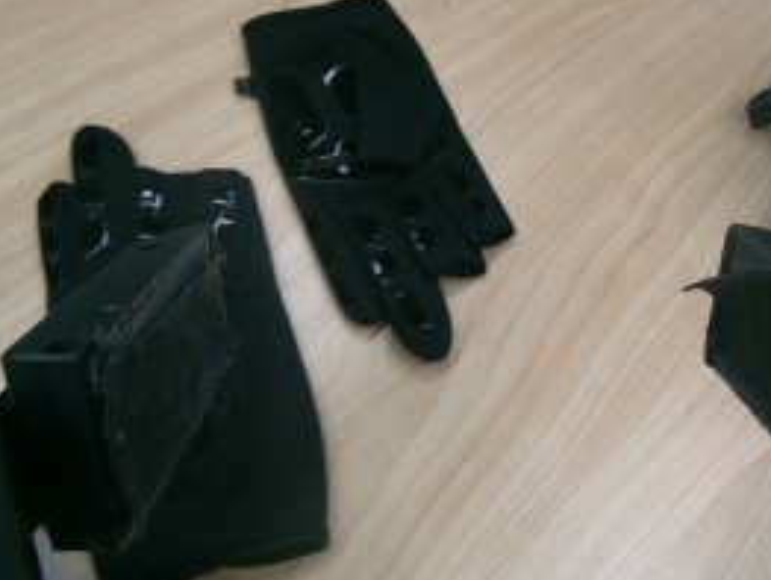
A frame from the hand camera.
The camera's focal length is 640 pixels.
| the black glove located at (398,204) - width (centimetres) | 9.4 |
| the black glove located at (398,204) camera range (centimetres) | 31.0 |
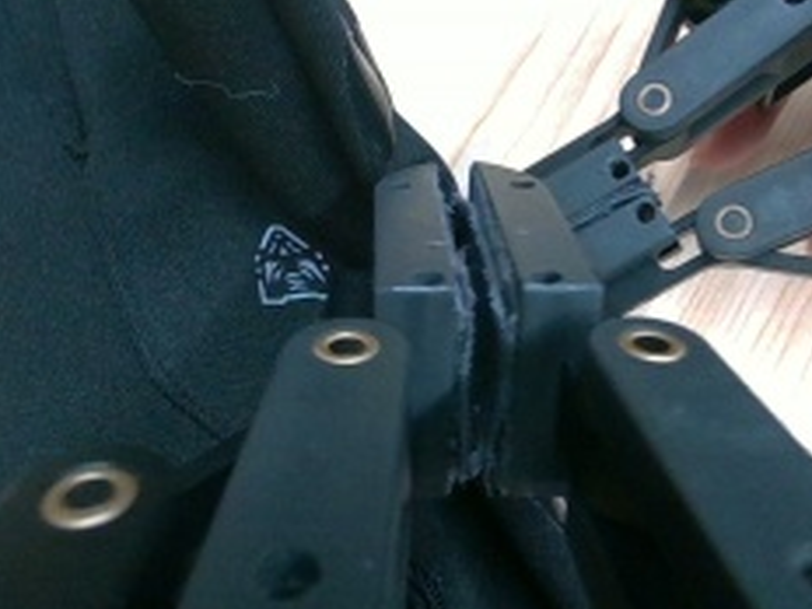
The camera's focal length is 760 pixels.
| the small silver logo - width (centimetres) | 1.3 |
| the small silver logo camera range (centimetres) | 14.1 |
